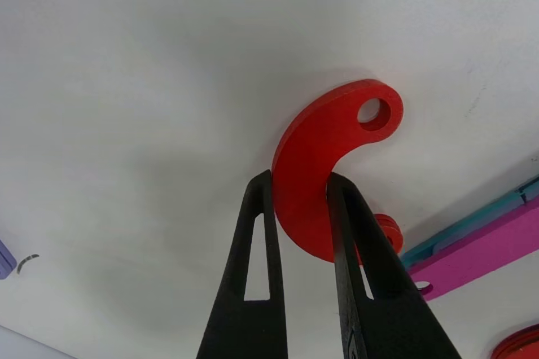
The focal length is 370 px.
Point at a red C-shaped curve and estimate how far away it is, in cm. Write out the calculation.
Position in the image: (312, 163)
Edge pixels: (289, 236), (365, 79)
Span in the image = sqrt((365 - 289)**2 + (236 - 79)**2) = 174 px
True span ~ 6.1 cm
Distance = focal length * true span / span in the image = 370 * 6.1 / 174 = 13.0 cm
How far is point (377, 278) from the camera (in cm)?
9.2
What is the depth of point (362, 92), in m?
0.110
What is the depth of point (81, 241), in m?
0.184
